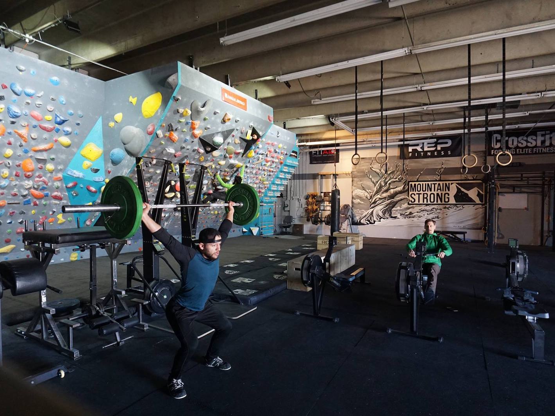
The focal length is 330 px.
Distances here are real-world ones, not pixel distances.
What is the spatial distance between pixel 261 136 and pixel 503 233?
7.33 meters

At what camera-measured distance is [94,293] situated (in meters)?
2.80

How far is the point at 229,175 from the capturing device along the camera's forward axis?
720cm

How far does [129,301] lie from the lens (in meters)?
3.53

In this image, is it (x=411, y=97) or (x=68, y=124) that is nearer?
(x=68, y=124)

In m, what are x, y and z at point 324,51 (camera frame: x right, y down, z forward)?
(0.69, -2.29, 4.86)

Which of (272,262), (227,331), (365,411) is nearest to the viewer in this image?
(365,411)

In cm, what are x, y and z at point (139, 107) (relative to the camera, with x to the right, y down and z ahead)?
(-186, -136, 442)

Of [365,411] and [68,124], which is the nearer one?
[365,411]

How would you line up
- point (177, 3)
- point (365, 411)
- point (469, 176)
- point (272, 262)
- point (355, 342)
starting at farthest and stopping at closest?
point (469, 176) → point (272, 262) → point (177, 3) → point (355, 342) → point (365, 411)

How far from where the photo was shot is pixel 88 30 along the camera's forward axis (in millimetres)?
4466

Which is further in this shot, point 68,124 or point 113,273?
point 68,124

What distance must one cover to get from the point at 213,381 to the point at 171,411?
341 mm

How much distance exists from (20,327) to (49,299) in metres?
0.94

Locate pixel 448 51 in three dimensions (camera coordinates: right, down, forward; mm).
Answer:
(2542, -2329, 4986)

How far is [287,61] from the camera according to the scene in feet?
17.1

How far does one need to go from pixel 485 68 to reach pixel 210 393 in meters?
6.12

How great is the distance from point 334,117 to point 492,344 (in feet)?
19.4

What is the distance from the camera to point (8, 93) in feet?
11.5

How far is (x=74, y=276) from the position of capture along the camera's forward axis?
4.58 m

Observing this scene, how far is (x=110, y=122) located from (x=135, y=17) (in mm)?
1438

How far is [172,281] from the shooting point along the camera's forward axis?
14.2ft

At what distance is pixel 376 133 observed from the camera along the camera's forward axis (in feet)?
33.0
